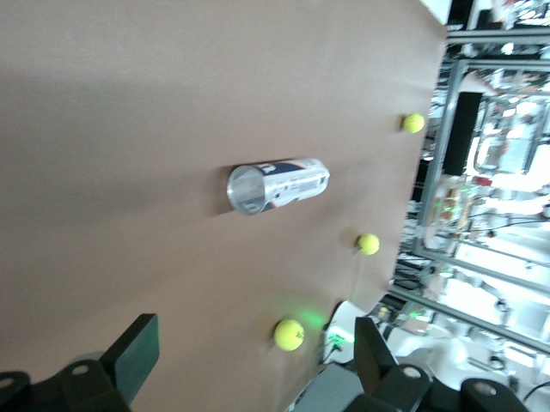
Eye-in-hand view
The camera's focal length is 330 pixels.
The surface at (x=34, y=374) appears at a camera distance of 349 millimetres.
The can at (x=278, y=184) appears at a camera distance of 509 millimetres.
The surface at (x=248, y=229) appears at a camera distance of 594 millimetres.
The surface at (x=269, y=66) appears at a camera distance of 527 millimetres.
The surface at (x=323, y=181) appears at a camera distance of 626 millimetres.
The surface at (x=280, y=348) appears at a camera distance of 821 millimetres.
